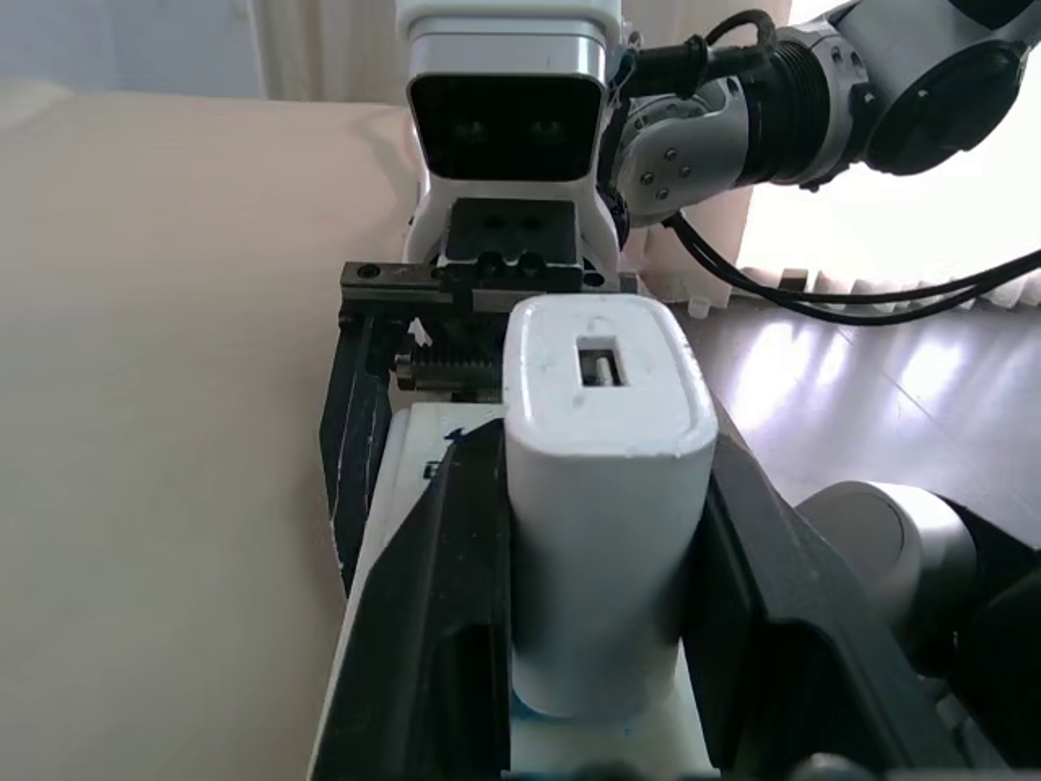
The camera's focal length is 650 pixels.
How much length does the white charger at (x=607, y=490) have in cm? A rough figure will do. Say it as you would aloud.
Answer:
Six centimetres
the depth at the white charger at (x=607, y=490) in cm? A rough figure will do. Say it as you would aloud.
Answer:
Seven centimetres
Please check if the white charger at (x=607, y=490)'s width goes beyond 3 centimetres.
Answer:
No
